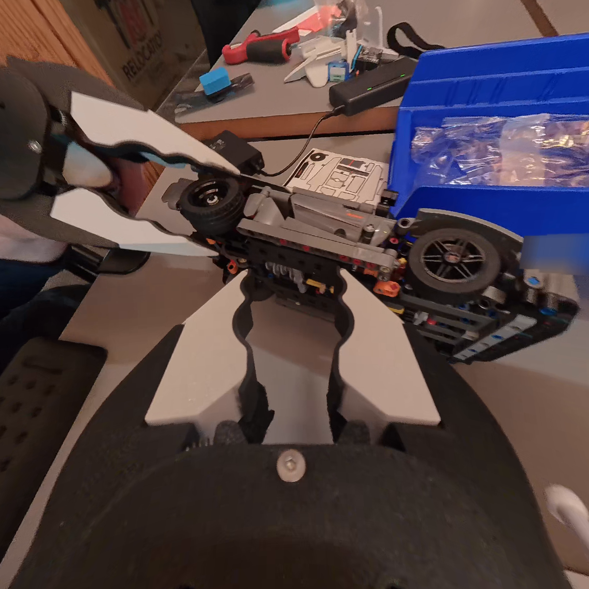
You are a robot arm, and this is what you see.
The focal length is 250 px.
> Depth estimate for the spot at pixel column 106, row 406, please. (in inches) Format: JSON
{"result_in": 2.5}
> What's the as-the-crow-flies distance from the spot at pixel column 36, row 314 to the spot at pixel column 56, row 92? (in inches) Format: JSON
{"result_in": 16.9}
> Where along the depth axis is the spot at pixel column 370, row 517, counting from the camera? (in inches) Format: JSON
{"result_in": 1.7}
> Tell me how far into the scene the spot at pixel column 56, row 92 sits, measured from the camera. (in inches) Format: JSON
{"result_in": 5.7}
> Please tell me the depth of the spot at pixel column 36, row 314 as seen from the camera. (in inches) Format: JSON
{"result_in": 16.4}
